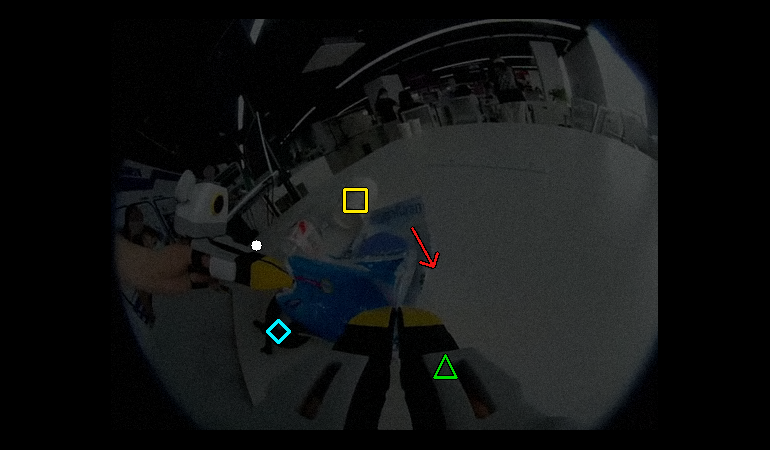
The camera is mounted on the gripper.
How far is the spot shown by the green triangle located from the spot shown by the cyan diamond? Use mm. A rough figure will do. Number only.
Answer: 219
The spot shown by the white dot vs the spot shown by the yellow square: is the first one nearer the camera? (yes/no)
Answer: No.
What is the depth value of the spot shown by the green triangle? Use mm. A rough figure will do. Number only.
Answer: 47
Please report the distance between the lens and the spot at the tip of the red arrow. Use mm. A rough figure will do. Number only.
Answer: 192
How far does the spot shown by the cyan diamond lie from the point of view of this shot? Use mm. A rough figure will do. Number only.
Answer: 165
